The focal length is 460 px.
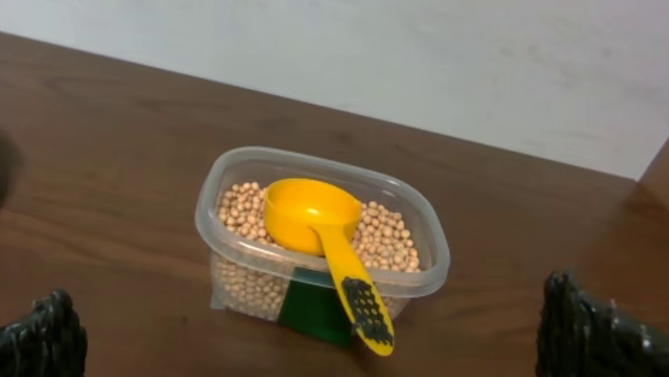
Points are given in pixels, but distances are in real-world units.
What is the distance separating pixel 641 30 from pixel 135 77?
2.112 feet

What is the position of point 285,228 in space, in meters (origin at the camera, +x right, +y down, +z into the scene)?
(-0.031, 0.025, 0.284)

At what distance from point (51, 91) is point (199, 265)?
0.290 m

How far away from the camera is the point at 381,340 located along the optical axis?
0.684 feet

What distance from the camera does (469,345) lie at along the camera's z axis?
33.4 cm

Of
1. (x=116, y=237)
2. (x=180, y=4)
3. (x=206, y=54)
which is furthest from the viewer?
(x=206, y=54)

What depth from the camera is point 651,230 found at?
57.9cm

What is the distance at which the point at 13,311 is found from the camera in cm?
25.2

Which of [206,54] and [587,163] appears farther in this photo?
[587,163]

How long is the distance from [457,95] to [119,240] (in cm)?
47.6

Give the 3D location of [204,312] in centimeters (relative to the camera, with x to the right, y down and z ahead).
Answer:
(-8.3, 7.9, 29.1)

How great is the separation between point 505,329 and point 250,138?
302 millimetres

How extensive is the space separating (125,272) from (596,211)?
21.00 inches

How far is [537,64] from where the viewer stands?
0.620 m

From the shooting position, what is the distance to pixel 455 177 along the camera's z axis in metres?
0.551

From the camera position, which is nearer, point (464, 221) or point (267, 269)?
point (267, 269)

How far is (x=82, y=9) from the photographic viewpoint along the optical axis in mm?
526

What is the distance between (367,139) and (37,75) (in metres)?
0.383

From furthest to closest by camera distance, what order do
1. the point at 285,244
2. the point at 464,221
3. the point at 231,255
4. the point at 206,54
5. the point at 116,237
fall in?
the point at 206,54 → the point at 464,221 → the point at 116,237 → the point at 285,244 → the point at 231,255

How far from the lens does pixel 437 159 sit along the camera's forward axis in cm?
58.0

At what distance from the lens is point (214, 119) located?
503mm

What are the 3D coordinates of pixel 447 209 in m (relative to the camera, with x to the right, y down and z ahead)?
(0.115, 0.021, 0.484)

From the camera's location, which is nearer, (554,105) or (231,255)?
(231,255)
